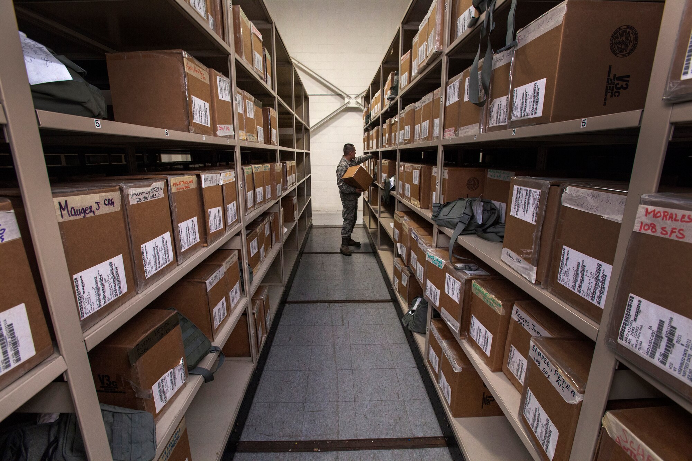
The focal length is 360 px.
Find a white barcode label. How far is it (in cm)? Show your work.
Pixel: (540, 423)
Opposite edges: (526, 389), (554, 454)
Size in the image = √((554 - 526)² + (454 - 389)²) = 71 px
True size ≈ 23.9 cm
Distance from the camera = focal length × true size / size in the image = 360 × 23.9 / 71 = 121.2 cm
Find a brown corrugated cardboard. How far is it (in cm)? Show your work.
Pixel: (95, 248)
Opposite edges: (84, 186), (106, 313)
Size in the image = √((106 - 84)² + (313 - 186)²) = 129 px
True size ≈ 38.1 cm
Distance from the camera = focal length × true size / size in the image = 360 × 38.1 / 129 = 106.3 cm
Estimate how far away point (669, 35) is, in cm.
80.5
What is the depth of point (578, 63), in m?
1.120
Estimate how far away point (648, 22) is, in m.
1.071
